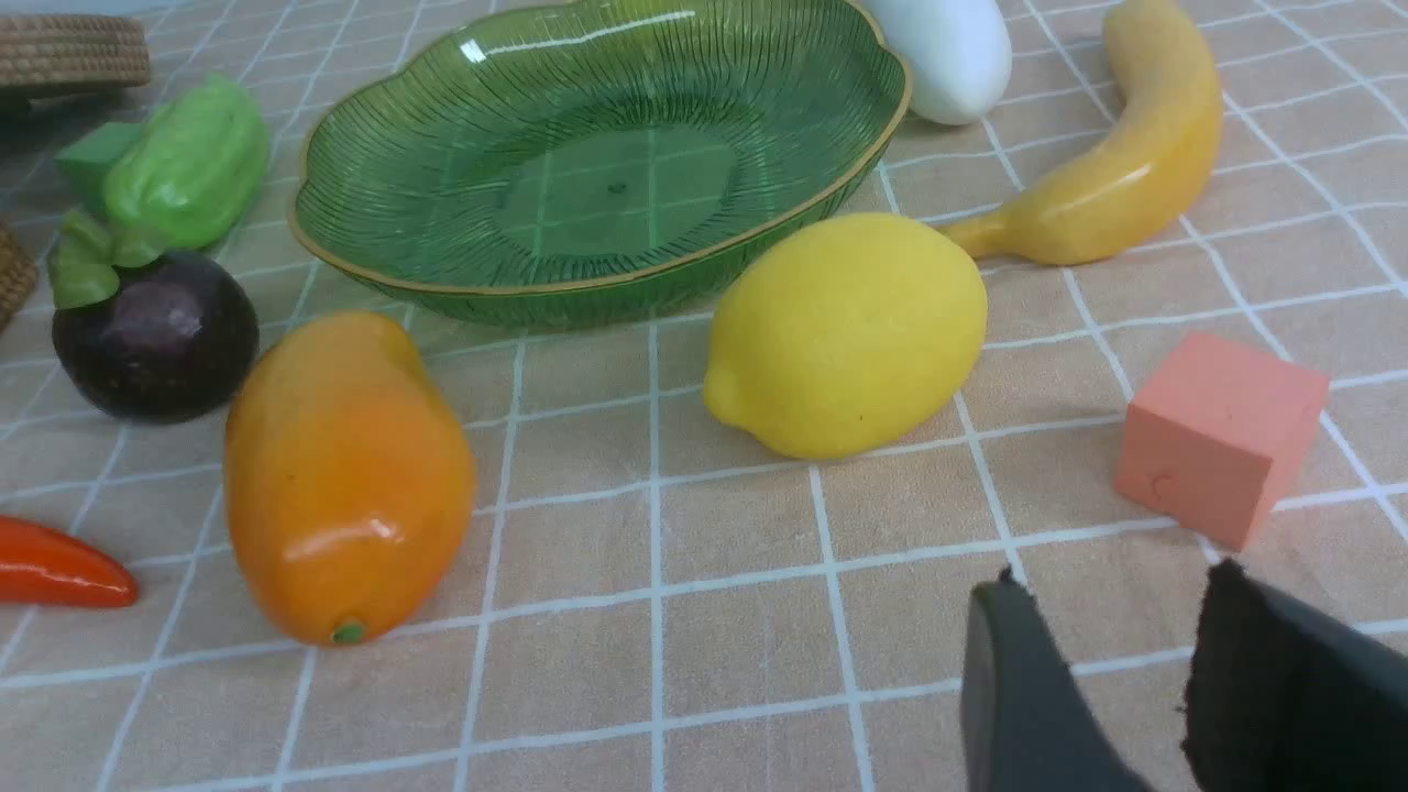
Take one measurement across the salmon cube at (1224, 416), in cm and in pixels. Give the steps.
Physical size ≈ 4.8 cm
Edge pixels: (1175, 519), (1257, 349)
Size in pixels = √((1257 − 1175)² + (519 − 349)²) = 189 px
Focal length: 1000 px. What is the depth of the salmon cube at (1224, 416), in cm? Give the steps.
Depth = focal length × physical size ÷ size in pixels = 1000 × 4.8 ÷ 189 = 25.4 cm
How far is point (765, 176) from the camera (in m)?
0.422
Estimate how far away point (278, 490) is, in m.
0.249
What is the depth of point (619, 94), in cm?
48.4
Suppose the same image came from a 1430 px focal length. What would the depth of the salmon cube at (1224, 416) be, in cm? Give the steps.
Depth = focal length × physical size ÷ size in pixels = 1430 × 4.8 ÷ 189 = 36.3 cm
